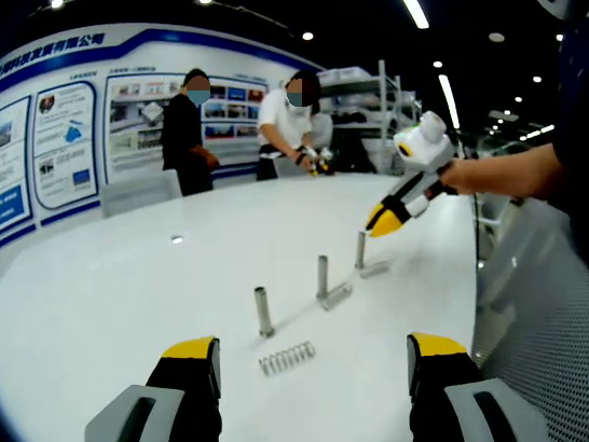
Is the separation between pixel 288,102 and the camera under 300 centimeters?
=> yes
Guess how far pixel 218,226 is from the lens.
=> It's roughly 58 centimeters from the lens.
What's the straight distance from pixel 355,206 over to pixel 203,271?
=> Somewhere around 53 centimeters.
